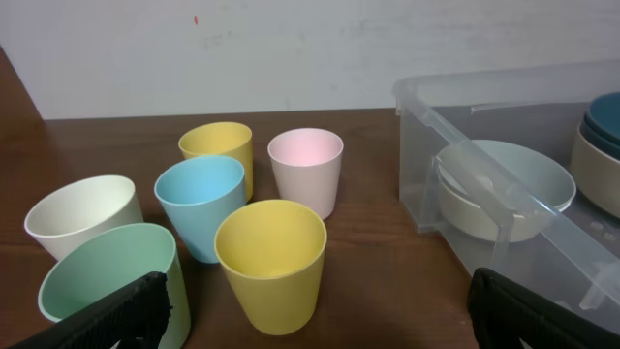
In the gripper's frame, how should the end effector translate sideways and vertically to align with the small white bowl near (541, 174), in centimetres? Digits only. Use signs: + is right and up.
(22.2, -6.0)
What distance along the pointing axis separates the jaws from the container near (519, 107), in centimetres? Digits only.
27.4
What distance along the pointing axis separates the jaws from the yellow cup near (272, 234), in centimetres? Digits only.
13.5
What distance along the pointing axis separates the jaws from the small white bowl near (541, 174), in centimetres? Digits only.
20.2
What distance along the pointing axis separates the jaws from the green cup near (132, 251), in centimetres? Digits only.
11.3
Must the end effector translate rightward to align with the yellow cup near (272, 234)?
Nope
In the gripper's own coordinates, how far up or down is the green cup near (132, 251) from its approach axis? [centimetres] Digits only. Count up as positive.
-8.1
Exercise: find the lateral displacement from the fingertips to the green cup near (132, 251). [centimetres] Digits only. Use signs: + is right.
-13.3
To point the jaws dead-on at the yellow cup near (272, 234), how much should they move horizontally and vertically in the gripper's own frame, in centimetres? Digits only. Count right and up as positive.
(-3.1, -8.1)
